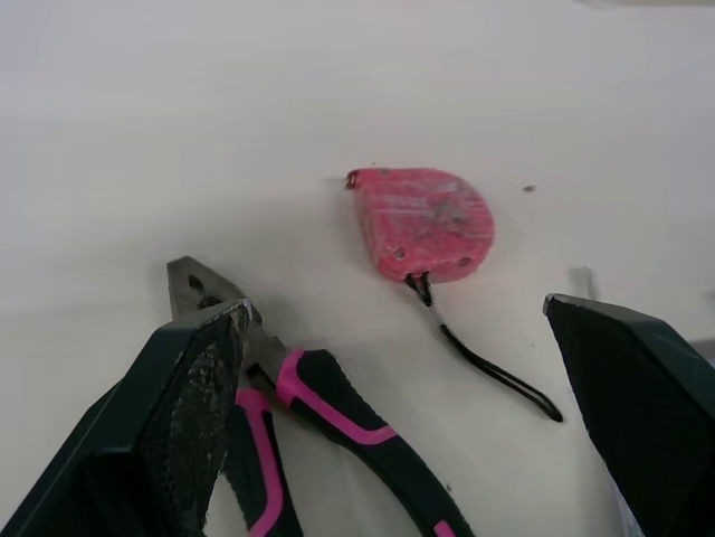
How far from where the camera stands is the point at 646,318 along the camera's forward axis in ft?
0.251

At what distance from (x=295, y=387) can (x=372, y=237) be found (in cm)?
7.3

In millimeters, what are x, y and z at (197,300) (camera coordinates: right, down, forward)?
(-60, 11, 160)

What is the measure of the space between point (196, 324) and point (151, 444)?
0.023 meters

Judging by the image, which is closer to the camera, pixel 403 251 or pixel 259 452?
pixel 259 452

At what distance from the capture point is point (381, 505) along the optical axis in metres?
0.135

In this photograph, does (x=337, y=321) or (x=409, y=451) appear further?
(x=337, y=321)

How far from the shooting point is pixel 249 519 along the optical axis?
119mm

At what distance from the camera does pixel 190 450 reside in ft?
0.223

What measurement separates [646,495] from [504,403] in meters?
0.088

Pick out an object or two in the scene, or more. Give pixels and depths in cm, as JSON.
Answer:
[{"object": "pliers", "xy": [334, 425], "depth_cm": 13.5}, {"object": "tape measure", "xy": [427, 223], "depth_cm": 18.6}]

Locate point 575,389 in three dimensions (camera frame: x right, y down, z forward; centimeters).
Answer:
(4.5, 2.5, 9.2)

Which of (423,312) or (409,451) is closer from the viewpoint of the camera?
(409,451)

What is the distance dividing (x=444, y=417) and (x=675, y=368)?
9.6 centimetres

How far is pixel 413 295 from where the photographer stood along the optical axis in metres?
0.180

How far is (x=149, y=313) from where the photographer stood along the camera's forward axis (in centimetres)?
16.0

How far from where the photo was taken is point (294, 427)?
0.476 feet

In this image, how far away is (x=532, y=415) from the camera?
0.508 ft
